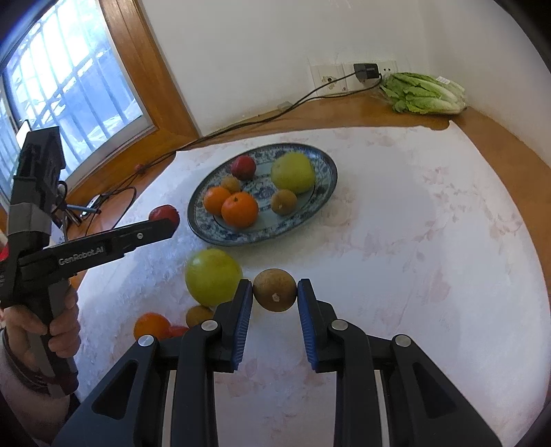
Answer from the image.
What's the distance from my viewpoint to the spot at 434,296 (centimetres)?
12
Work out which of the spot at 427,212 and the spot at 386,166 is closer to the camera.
spot at 427,212
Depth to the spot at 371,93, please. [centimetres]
36
